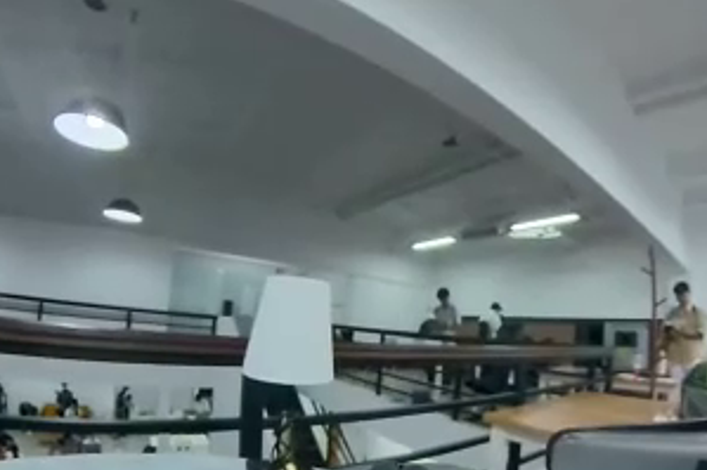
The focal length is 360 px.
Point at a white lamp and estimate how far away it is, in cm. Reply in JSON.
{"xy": [289, 350], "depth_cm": 54.4}
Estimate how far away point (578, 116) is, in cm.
213.2
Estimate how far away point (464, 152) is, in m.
4.236
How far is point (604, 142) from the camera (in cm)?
239.7
